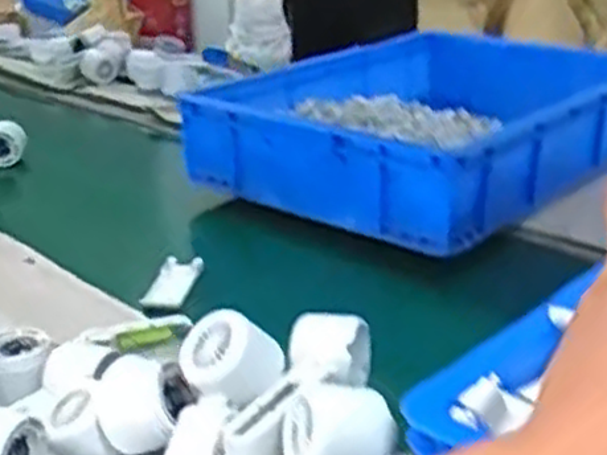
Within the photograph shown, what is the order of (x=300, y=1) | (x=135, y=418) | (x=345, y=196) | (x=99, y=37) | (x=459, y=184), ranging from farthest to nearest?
(x=300, y=1) → (x=99, y=37) → (x=345, y=196) → (x=459, y=184) → (x=135, y=418)

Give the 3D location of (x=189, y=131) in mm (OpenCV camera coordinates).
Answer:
(-141, -119, 1138)

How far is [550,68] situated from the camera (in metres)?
1.486

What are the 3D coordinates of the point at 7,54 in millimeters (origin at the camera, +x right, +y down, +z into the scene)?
(-598, -349, 1849)

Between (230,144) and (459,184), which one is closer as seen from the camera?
(459,184)

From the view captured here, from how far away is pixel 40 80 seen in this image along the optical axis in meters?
1.684

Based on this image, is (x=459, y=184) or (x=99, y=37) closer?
(x=459, y=184)

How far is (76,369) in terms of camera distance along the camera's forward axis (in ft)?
2.288

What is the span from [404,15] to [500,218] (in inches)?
59.73

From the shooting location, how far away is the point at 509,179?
1.030 metres

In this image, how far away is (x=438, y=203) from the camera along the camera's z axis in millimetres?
925

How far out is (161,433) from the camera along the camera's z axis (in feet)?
1.995

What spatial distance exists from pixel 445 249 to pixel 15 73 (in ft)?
3.454

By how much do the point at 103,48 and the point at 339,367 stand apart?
3.851 ft

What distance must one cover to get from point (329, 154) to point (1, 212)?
0.579 metres

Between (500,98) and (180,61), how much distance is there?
21.81 inches

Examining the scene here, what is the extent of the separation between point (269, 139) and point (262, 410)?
53.9 cm

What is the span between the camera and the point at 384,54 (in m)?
1.413

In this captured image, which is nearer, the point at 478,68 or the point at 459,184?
the point at 459,184

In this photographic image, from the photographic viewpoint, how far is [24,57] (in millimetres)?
1849

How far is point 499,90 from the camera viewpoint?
1535mm

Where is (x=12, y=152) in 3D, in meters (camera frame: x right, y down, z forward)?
(-0.416, -0.107, 1.308)

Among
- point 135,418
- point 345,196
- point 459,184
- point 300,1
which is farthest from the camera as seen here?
point 300,1
